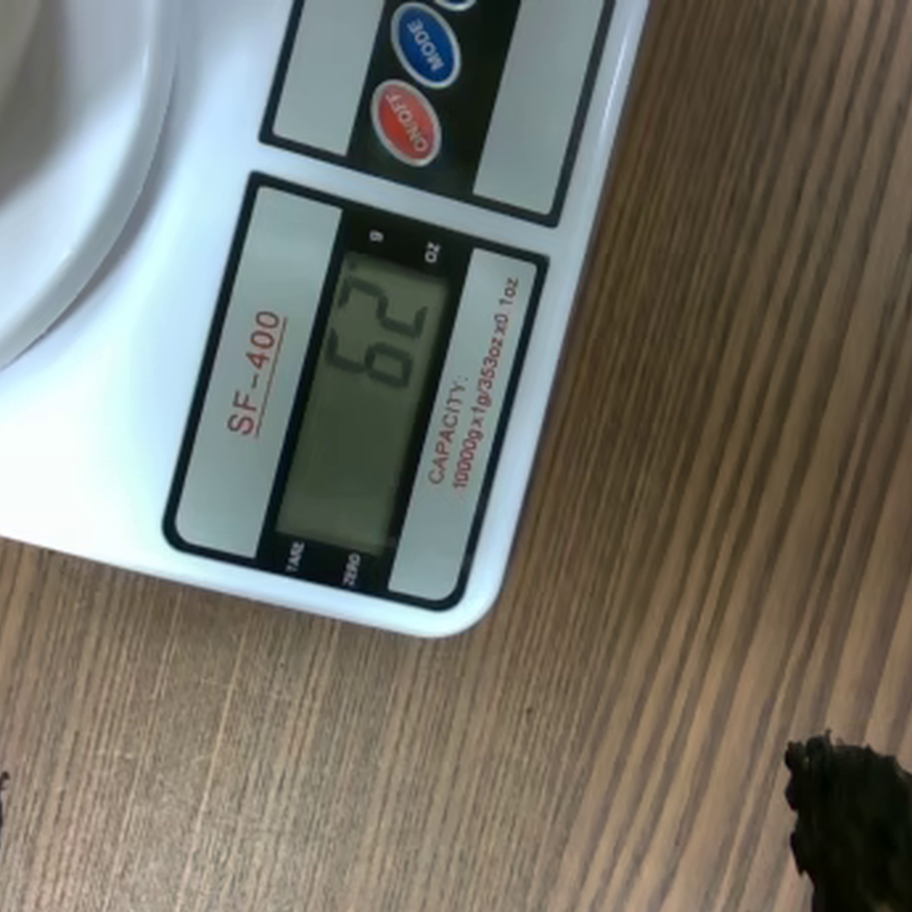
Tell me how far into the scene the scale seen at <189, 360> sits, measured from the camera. 150 millimetres
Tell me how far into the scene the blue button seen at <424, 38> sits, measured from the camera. 152 millimetres
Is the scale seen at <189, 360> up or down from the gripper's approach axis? up
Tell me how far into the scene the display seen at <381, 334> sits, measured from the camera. 154 millimetres
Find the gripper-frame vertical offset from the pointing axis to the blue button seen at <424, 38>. up by 76 millimetres
